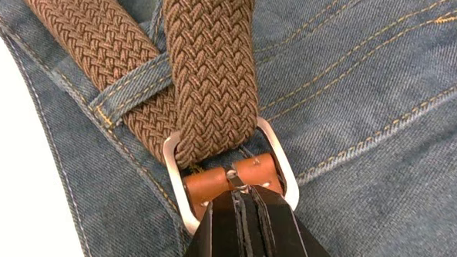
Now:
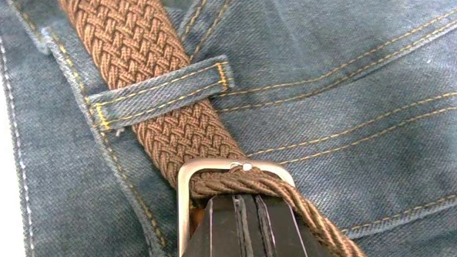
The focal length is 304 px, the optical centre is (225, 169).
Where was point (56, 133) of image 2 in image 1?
[84, 143]
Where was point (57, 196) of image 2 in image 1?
[93, 188]
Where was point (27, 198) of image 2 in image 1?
[72, 196]
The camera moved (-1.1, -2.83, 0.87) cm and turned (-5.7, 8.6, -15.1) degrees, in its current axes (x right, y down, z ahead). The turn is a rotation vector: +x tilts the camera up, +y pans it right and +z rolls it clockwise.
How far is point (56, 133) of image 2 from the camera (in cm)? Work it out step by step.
In image 1: (84, 143)
Lens distortion: small
With the camera's turn undone = (84, 143) rotated by (5.7, -8.6, 15.1) degrees = (38, 62)
Parallax in y = 62 - 133 = -71 px
Pixels from centre = 62 - 169 = -107 px
Depth = (focal length × move down - pixels from centre × move ahead) / parallax = (304 × (-2.83) - (-107) × 0.87) / (-71) = (-860.32 - (-93.09)) / (-71) = -767.23 / (-71) = 10.8 cm
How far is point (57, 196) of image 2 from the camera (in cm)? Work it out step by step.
In image 1: (93, 188)
Lens distortion: small
With the camera's turn undone = (93, 188) rotated by (5.7, -8.6, 15.1) degrees = (38, 114)
Parallax in y = 114 - 196 = -82 px
Pixels from centre = 114 - 169 = -55 px
Depth = (focal length × move down - pixels from centre × move ahead) / parallax = (304 × (-2.83) - (-55) × 0.87) / (-82) = (-860.32 - (-47.85)) / (-82) = -812.47 / (-82) = 9.9 cm
